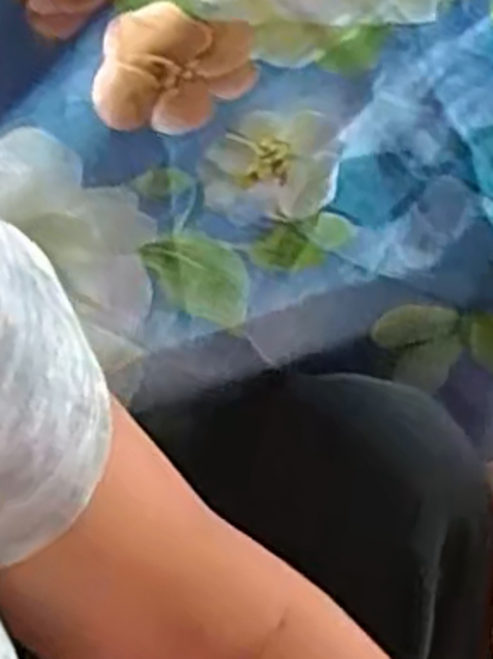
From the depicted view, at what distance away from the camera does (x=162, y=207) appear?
50.0cm

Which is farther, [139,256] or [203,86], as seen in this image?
[203,86]

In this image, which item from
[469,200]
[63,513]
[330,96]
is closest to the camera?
[63,513]

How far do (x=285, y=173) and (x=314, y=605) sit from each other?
22.1cm

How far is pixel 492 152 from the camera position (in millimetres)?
489

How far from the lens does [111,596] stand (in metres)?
0.31

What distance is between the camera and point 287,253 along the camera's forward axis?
46.7 cm

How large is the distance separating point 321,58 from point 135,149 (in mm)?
116

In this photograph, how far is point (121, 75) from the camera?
21.95 inches

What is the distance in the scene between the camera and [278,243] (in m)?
0.47

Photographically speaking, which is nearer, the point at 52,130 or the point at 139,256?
the point at 139,256

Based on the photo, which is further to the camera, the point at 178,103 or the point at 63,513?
the point at 178,103

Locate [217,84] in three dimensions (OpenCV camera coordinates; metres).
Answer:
(-0.015, -0.132, 0.546)

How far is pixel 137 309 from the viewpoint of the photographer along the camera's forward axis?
463 millimetres

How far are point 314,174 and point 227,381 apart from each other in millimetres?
115

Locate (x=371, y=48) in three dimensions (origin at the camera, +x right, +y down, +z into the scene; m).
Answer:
(0.069, -0.155, 0.554)

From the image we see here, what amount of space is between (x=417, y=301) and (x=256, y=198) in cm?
9.6

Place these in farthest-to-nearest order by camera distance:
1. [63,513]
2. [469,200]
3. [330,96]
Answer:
[330,96] > [469,200] > [63,513]

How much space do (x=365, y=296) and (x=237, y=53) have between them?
182mm

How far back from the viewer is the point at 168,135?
1.732 ft

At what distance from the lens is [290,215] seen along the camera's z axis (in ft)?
1.58

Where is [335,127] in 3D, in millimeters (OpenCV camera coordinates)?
(46, -103, 513)

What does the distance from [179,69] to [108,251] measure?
13.2 cm
